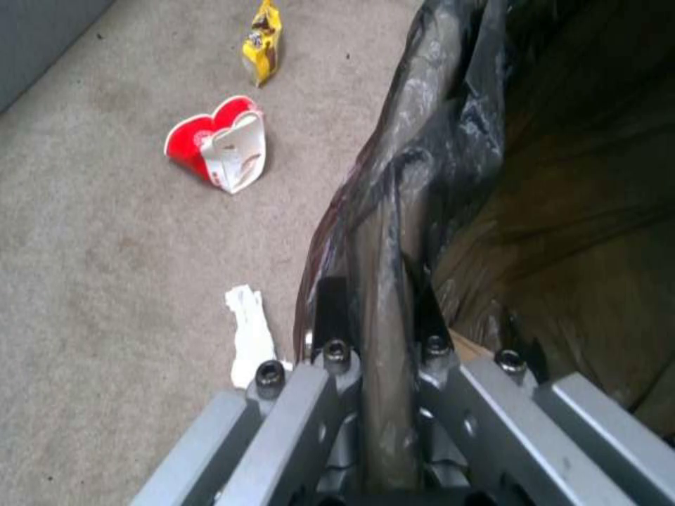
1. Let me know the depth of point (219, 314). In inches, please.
15.9
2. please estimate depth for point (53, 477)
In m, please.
0.311
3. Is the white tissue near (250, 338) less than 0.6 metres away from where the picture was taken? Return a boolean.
true
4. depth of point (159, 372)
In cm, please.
36.6
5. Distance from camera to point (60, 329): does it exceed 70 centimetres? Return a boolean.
false
